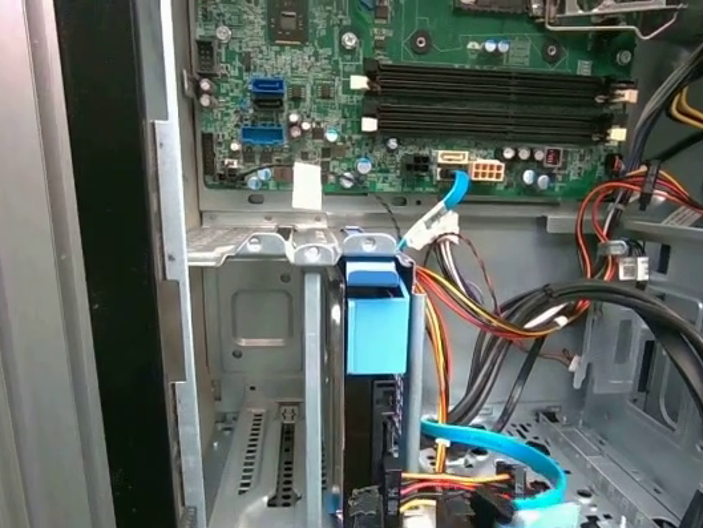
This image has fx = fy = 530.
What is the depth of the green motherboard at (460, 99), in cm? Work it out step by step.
Actual size: about 23.4 cm
Opposite edges: (198, 99), (631, 99)
Size in pixels = 631 - 198 = 433 px
Distance = focal length * actual size / size in pixels = 530 * 23.4 / 433 = 28.6 cm
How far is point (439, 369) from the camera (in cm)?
27.1
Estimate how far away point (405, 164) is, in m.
0.294
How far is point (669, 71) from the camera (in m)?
0.312
